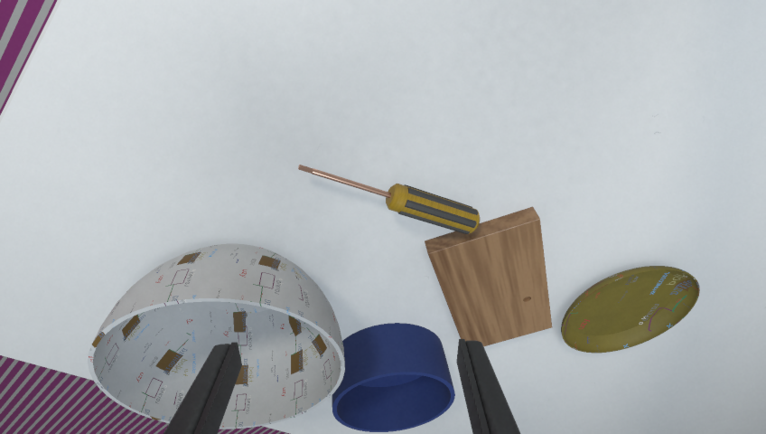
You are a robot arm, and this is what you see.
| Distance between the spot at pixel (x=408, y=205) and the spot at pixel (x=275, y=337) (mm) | 192 |
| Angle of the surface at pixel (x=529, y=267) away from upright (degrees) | 90 |
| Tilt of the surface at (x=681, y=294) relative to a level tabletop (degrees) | 37 |
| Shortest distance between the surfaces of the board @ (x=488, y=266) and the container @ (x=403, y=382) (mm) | 22 |
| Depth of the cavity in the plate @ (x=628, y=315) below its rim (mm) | 14 |
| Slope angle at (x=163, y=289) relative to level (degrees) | 86 |
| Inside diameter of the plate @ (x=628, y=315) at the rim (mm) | 141 |
